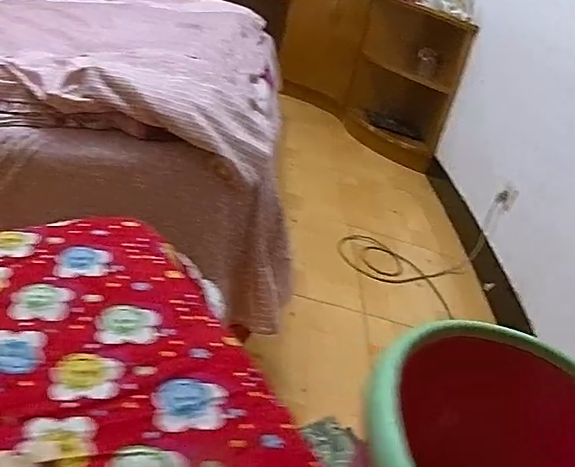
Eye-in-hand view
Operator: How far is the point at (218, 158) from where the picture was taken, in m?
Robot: 0.816 meters
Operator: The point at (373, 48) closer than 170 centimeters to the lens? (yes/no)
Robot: no
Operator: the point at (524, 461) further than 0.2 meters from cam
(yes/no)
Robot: yes
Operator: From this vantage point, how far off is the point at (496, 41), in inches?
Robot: 78.8 inches
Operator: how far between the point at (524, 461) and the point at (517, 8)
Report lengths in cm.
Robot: 194.5 centimeters
